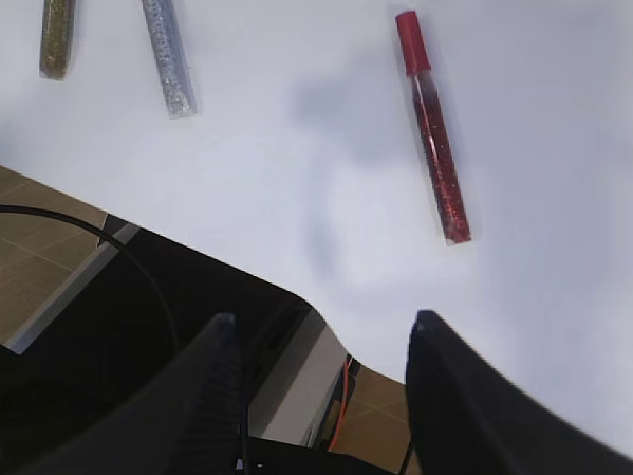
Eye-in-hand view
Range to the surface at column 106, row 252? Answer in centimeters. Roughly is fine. 74 cm from the camera.
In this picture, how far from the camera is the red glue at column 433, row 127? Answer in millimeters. Roughly 283 mm from the viewpoint.
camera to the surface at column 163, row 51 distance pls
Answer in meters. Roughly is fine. Estimated at 0.30 m.
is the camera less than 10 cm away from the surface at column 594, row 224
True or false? False.
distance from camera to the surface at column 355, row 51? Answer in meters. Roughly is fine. Around 0.29 m.
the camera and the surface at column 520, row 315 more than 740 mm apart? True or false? False.
